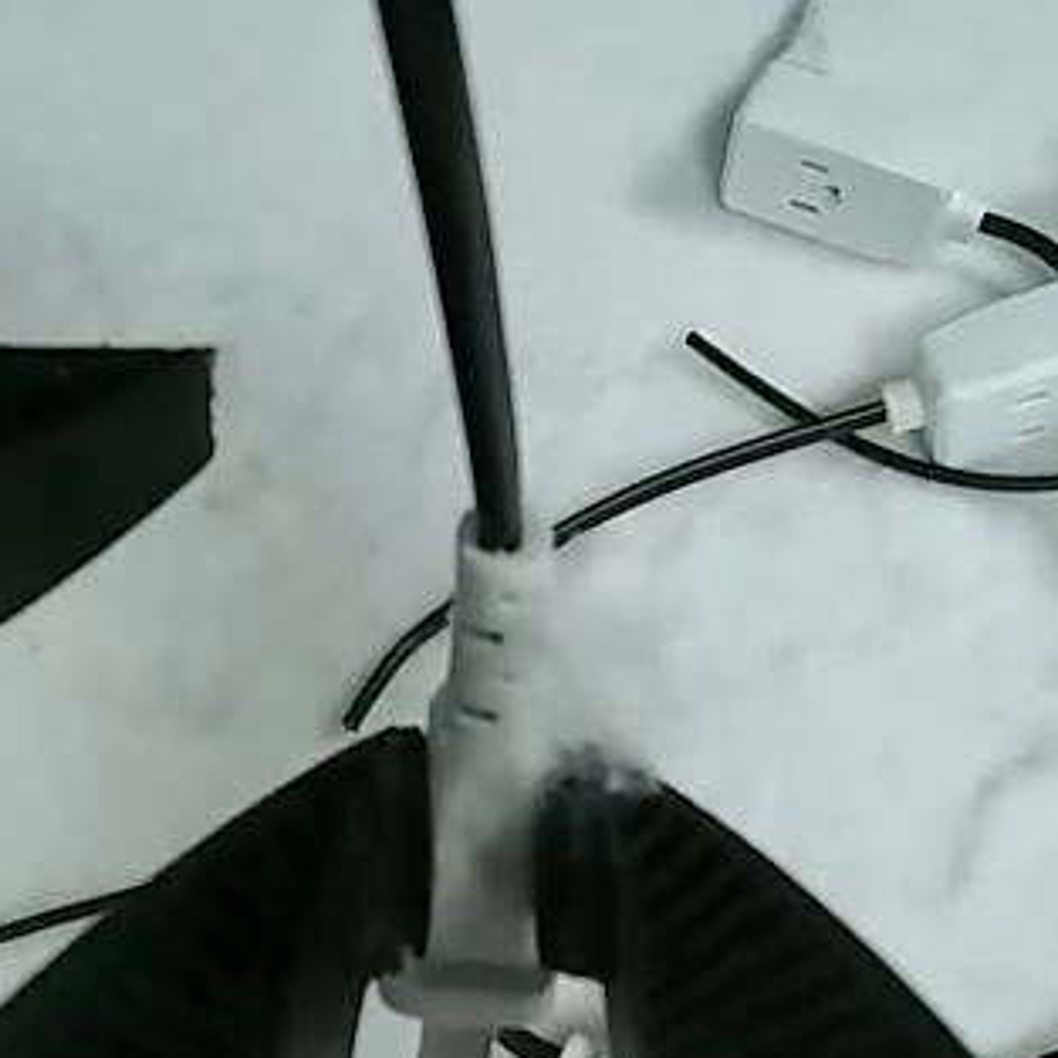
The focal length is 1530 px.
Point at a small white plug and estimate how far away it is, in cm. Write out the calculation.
Position in the image: (812, 170)
Edge pixels: (758, 79), (894, 261)
Apparent size = sqrt((894 - 758)^2 + (261 - 79)^2) = 227 px
Actual size ≈ 4.8 cm
Depth = focal length * actual size / apparent size = 1530 * 4.8 / 227 = 32.4 cm
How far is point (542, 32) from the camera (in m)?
0.389
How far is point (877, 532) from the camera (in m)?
0.310
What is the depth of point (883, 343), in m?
0.329
